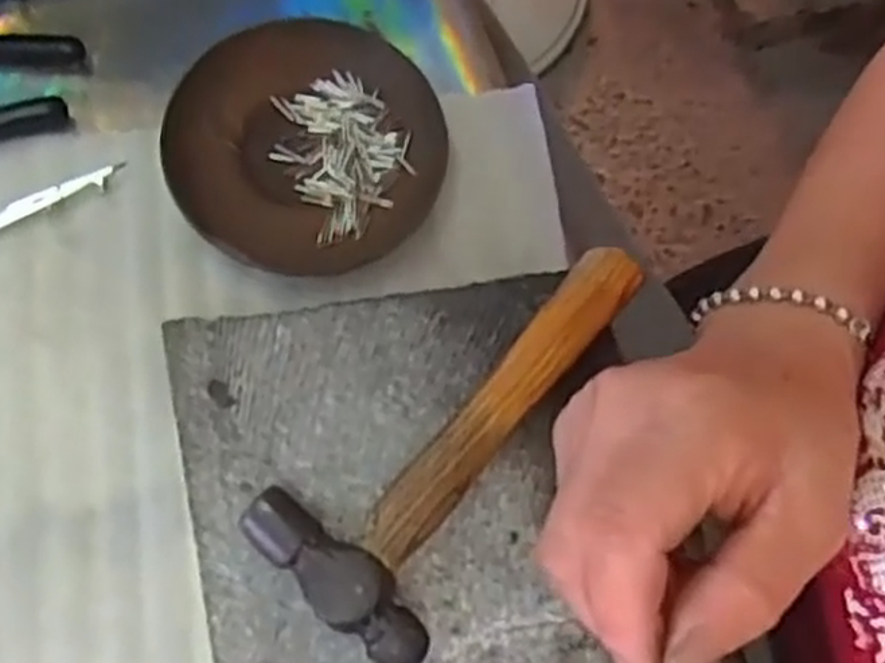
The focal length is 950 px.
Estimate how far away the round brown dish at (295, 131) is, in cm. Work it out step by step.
Endpoints: (160, 147), (448, 147)
Physical span ≈ 12.2 cm
Apparent span = 448 - 160 = 288 px
Distance = focal length × physical span / apparent span = 950 × 12.2 / 288 = 40.2 cm
